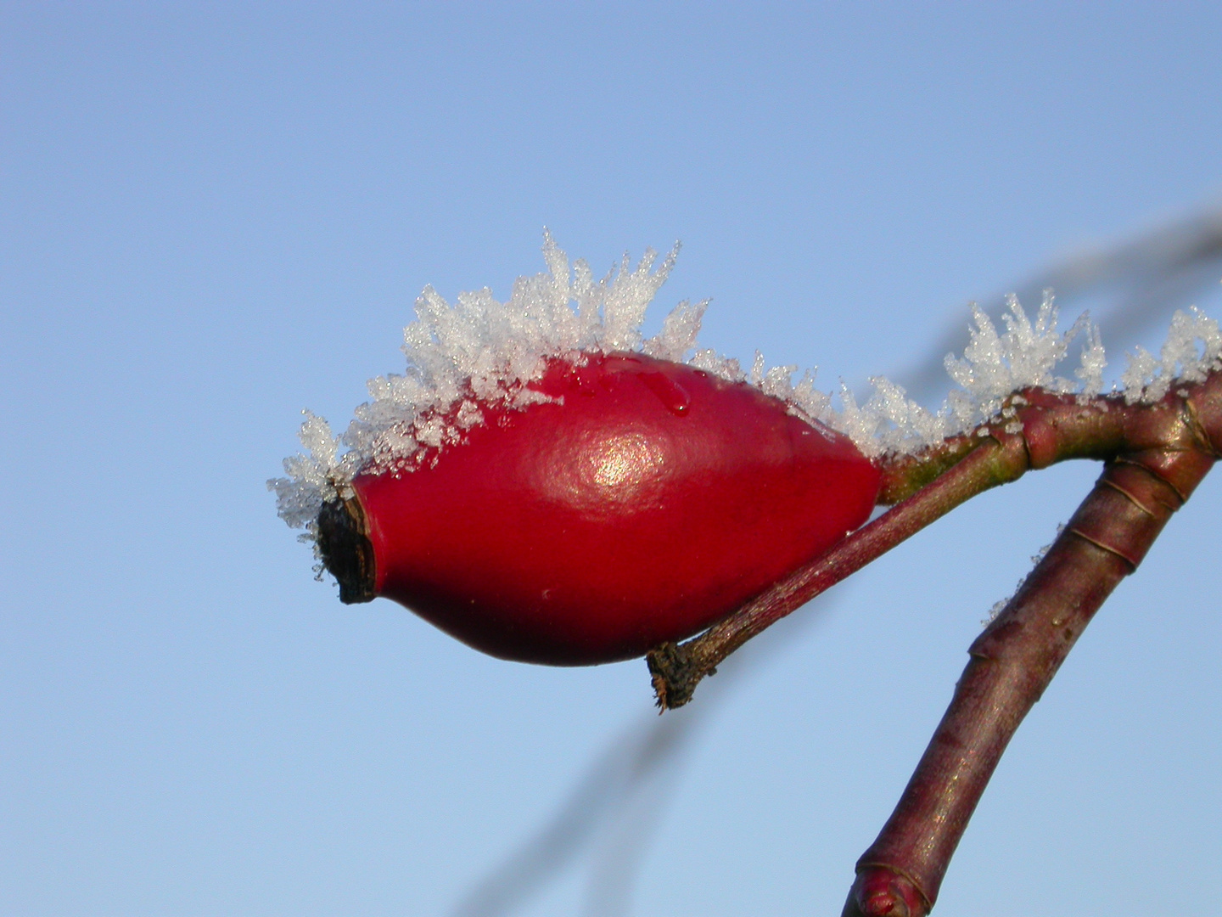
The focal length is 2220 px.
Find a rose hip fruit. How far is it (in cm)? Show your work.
Pixel: (602, 514)
Endpoints: (329, 564), (871, 466)
Apparent size = sqrt((871 - 329)^2 + (564 - 466)^2) = 551 px
Physical size ≈ 2.1 cm
Distance = focal length * physical size / apparent size = 2220 * 2.1 / 551 = 8.5 cm
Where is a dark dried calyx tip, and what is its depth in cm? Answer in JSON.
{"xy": [347, 549], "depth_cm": 8.4}
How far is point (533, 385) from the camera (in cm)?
8.6
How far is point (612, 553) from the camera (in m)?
0.08
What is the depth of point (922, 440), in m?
0.09
